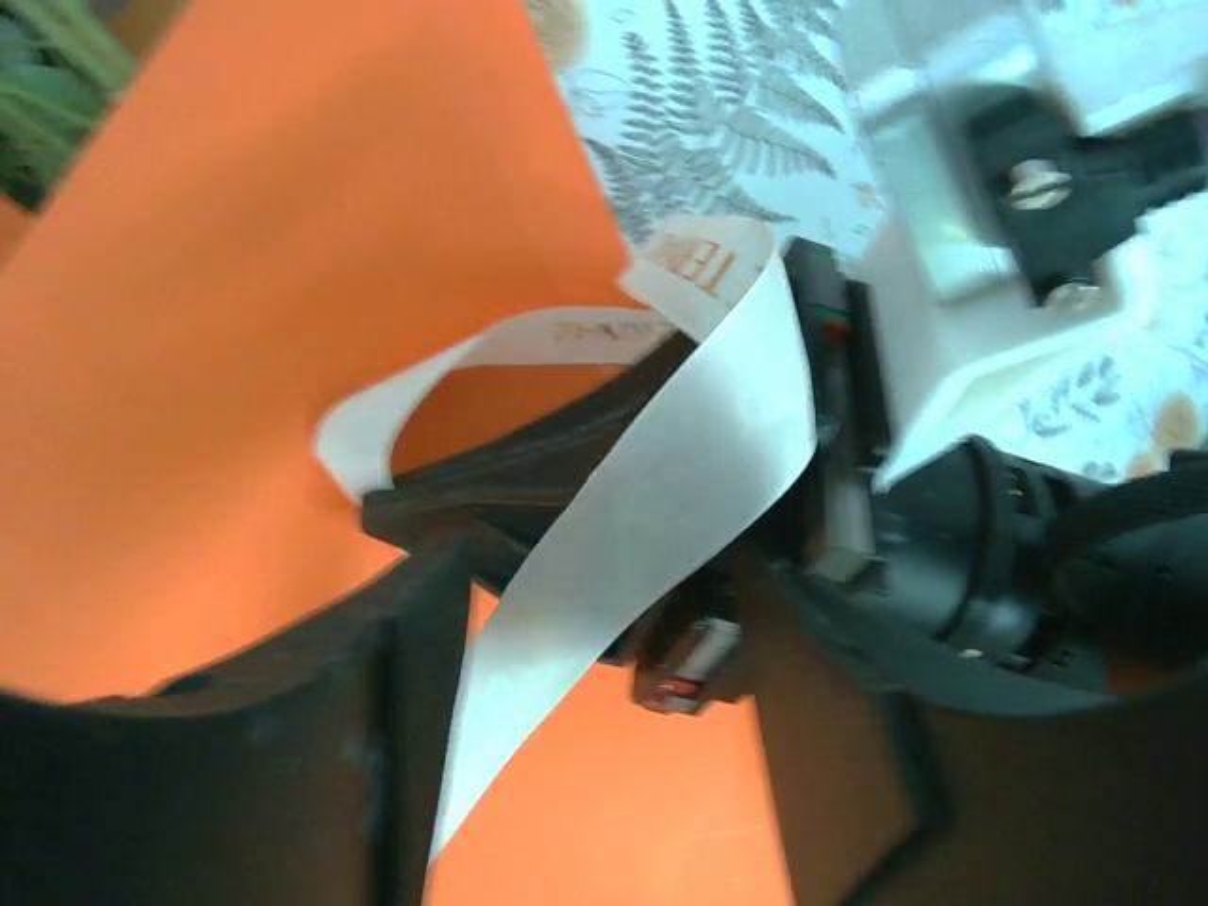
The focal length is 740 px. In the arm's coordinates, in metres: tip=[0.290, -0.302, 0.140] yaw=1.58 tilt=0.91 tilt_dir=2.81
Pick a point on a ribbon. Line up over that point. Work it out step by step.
Ribbon: at (623, 491)
Where the gripper would land: (603, 547)
Offset right in the picture ≈ 0.000 m
Offset up in the picture ≈ 0.012 m
Picture right, in the arm's axes = (cos(yaw), sin(yaw)) = (cos(1.58), sin(1.58)) = (-0.009, 1.000)
Picture up, in the arm's axes = (-sin(yaw), cos(yaw)) = (-1.000, -0.009)
Move = offset right · picture right + offset up · picture up = 0.000 · (-0.009, 1.000) + 0.012 · (-1.000, -0.009) = (-0.012, 0.000) m
Target = tip + move = (0.290, -0.302) + (-0.012, 0.000) = (0.278, -0.302) m
Distance to move = √((-0.012)² + 0.000²) = 0.012 m
Lined up to begin with (within 0.02 m)? 0.012 < 0.02, so yes
